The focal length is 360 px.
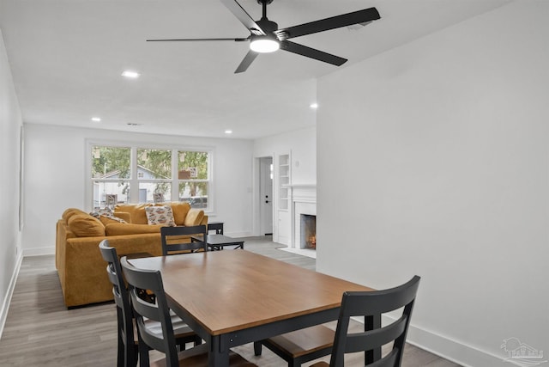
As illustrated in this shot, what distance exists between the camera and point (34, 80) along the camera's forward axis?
4.04 meters

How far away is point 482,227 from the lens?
2.51 metres

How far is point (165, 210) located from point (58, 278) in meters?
2.32

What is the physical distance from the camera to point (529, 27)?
227 centimetres

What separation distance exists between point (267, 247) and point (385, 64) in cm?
505

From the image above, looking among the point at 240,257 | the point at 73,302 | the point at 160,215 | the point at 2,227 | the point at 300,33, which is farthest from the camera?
the point at 160,215

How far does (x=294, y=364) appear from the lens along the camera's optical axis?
165 cm

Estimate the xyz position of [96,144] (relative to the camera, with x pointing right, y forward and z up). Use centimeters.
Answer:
(-363, 742, 79)

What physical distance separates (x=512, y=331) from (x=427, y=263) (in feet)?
2.26

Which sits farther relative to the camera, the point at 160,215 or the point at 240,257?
the point at 160,215

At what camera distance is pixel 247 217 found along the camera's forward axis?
30.2 ft

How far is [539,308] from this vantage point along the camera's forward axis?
2.22 m

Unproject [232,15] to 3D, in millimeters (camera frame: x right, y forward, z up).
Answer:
(-294, 2514, 1162)

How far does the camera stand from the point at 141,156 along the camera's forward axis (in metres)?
7.98

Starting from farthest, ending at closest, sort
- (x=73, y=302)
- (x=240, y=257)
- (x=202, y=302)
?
(x=73, y=302)
(x=240, y=257)
(x=202, y=302)

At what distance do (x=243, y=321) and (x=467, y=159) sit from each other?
2089mm

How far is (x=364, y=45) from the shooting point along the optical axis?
10.0ft

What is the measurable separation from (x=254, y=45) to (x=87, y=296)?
3230mm

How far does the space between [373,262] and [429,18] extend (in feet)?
6.61

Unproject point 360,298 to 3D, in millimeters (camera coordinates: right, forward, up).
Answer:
(257, 1085, -343)

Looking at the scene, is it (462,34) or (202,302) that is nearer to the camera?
(202,302)

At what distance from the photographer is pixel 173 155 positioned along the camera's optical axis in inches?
328

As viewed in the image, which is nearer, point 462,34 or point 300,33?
point 300,33
